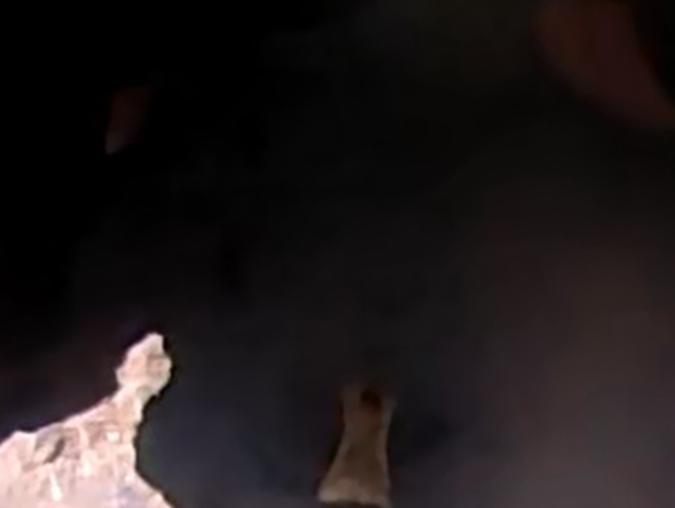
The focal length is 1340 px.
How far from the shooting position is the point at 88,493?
62.8 centimetres

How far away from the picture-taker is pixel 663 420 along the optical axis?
27.09 inches

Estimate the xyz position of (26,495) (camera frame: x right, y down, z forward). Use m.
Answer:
(-0.148, 0.115, 0.625)

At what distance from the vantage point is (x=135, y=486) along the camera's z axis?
2.069 ft

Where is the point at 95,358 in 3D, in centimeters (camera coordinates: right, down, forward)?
(-12.0, 5.2, 65.5)

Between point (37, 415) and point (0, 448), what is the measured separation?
0.02 meters

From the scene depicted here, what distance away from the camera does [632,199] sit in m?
0.72

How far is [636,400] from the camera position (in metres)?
0.69

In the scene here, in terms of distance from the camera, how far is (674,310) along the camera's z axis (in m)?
0.71

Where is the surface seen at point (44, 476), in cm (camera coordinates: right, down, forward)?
(-14.1, 10.6, 63.0)

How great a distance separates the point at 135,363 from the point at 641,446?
0.846ft

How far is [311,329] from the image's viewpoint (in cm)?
68.6

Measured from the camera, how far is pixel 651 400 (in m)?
0.69

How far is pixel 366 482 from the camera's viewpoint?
61.3 centimetres

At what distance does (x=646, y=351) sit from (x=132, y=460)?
269 millimetres
